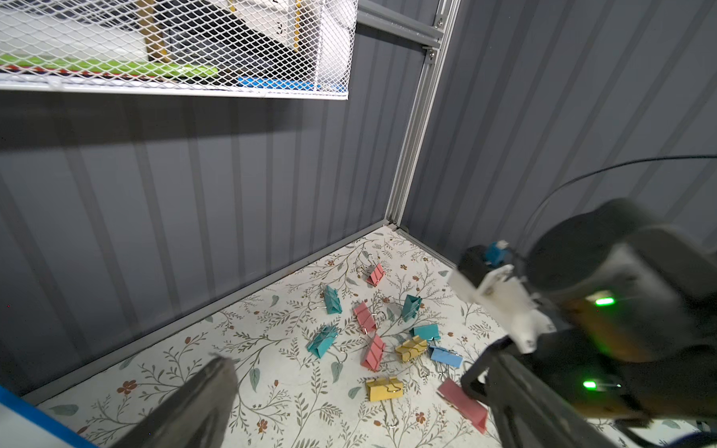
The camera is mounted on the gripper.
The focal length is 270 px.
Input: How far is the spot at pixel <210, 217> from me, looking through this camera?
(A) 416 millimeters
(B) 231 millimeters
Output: A
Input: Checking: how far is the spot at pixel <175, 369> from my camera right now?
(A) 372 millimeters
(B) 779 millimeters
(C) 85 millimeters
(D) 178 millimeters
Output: A
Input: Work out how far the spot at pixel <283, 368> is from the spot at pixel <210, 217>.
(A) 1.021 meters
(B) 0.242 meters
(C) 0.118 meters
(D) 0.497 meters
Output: B
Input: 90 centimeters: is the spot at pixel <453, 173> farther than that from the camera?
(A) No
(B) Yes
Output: A
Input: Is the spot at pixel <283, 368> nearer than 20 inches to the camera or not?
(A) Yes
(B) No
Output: A
